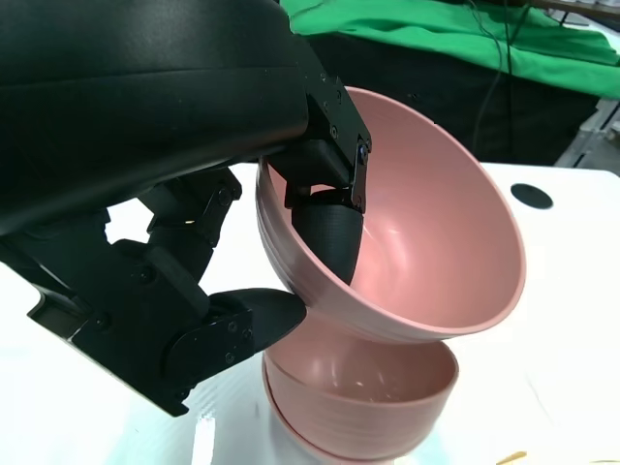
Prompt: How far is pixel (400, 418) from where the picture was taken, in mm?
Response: Pixel (400, 418) sits about 181 millimeters away.

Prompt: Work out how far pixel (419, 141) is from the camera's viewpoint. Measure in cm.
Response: Its depth is about 19 centimeters.

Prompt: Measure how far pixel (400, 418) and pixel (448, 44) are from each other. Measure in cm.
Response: Just about 69 centimeters.

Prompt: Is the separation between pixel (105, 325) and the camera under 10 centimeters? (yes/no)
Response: yes

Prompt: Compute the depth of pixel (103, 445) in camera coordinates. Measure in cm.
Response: 24 centimeters or so.

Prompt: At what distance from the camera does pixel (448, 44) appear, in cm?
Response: Its depth is about 69 centimeters.

